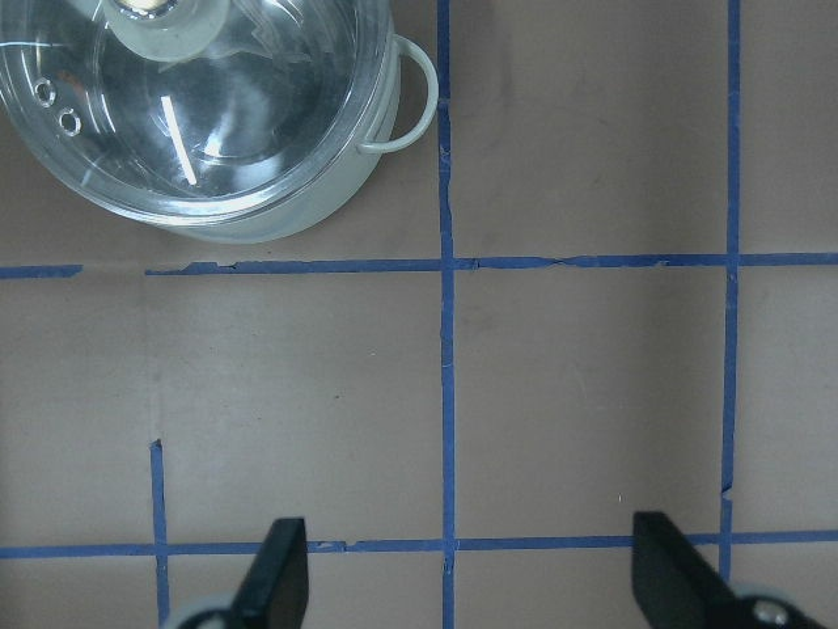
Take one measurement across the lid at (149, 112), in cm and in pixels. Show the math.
True span ≈ 20.9 cm
Edge pixels: (9, 112), (362, 112)
Span in pixels = 362 - 9 = 353 px
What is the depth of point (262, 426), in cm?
50.7
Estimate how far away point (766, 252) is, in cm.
50.0
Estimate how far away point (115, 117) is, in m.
0.416
